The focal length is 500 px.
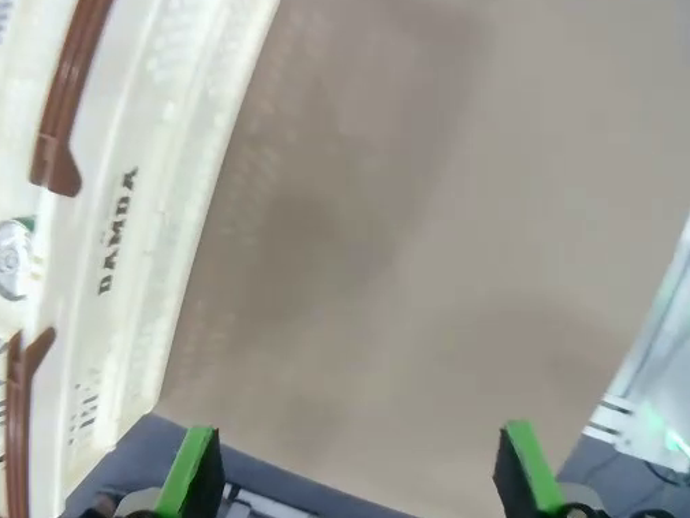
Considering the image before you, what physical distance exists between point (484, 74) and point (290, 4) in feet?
0.491

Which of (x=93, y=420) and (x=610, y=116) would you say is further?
(x=610, y=116)

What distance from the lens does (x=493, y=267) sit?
1.181 ft

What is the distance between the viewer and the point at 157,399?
1.334 ft

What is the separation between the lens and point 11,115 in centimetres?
36.9

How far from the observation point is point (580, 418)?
37.9 centimetres

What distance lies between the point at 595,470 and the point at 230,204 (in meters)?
1.490

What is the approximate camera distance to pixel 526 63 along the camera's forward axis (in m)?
0.327

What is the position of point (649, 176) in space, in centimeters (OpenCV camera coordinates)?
(23.6, -6.7, 33.2)

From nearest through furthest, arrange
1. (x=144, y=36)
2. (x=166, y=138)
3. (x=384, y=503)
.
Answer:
(x=144, y=36), (x=166, y=138), (x=384, y=503)

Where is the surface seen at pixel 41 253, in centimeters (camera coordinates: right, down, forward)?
(-12.7, -0.4, 18.2)

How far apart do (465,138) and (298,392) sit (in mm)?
239

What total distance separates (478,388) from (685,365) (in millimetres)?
313

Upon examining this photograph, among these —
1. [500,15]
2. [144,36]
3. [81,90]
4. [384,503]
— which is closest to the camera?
[81,90]

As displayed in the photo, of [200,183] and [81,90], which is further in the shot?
[200,183]

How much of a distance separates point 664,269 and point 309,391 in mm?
311

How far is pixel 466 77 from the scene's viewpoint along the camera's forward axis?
1.095ft

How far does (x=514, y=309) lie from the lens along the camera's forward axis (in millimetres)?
365

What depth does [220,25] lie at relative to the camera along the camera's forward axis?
10.15 inches

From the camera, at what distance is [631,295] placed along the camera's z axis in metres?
0.352

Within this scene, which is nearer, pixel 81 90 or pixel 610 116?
pixel 81 90

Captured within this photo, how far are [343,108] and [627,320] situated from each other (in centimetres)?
27.9

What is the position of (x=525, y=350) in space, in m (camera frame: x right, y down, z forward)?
(0.143, 0.071, 0.371)
